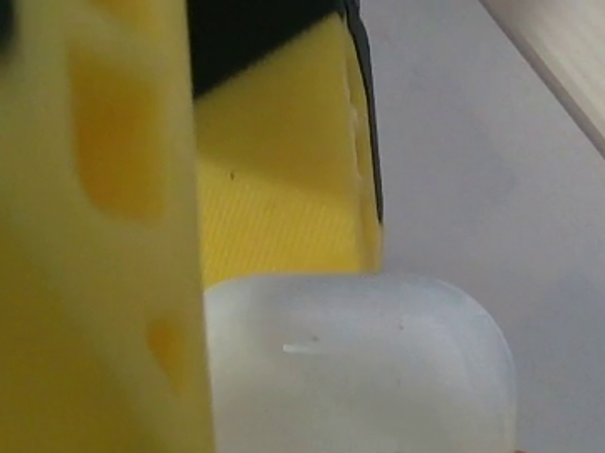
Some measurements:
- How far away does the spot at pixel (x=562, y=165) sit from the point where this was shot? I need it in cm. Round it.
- 61 centimetres.
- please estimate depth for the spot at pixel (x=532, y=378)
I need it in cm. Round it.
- 44 centimetres.
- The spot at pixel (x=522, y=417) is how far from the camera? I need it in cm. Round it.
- 41 centimetres.
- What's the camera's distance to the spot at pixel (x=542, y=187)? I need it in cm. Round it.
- 58 centimetres.
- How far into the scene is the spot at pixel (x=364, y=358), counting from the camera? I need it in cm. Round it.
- 7 centimetres.
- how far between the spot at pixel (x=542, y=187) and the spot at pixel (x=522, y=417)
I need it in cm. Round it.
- 24 centimetres.
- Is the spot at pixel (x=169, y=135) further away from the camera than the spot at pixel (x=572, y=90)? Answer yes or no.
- No.
